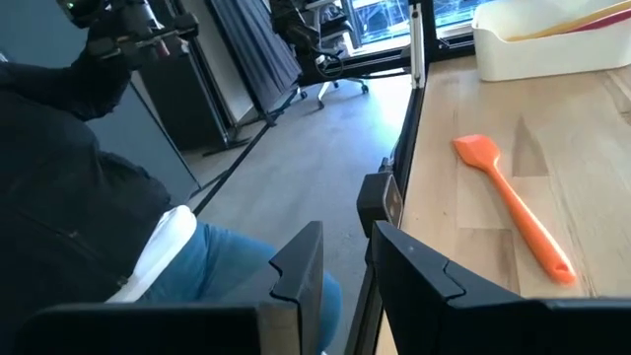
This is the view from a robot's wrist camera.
Let me know the depth of pixel <315, 151>. In m, please.
2.15

Let me know the depth of pixel <543, 83>. In m, please.
0.43

Let me know the depth of pixel <499, 27>. In m, please.
0.51

Let me know the depth of pixel <274, 230>. In m, please.
1.63

Let me know the depth of pixel <569, 131>. In m, please.
0.34

